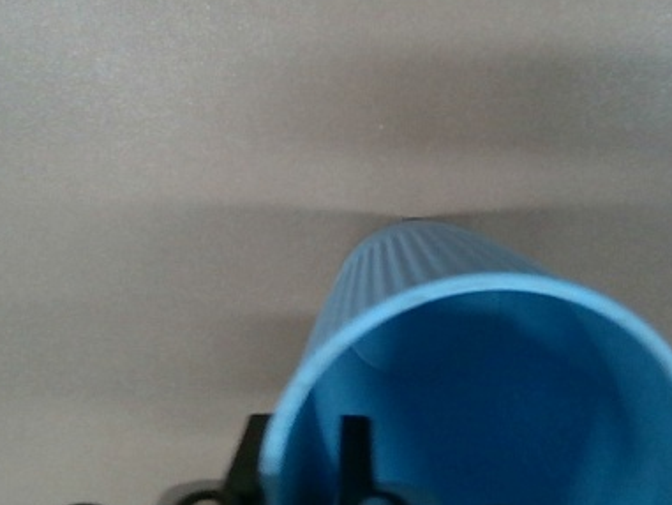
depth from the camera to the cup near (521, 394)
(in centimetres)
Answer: 18.8
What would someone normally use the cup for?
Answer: Holding drinks
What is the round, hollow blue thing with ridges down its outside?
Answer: A cup
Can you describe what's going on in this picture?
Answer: A blue cup with a ribbed outer wall is seen from above, its open mouth facing the camera, against a plain greyish-beige surface. Dark gripper fingers reach in from the bottom edge, with one on either side of the cup's rim. Soft shadows fall across the surface, and the image is a little blurry.
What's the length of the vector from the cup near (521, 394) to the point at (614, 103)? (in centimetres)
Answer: 9.1
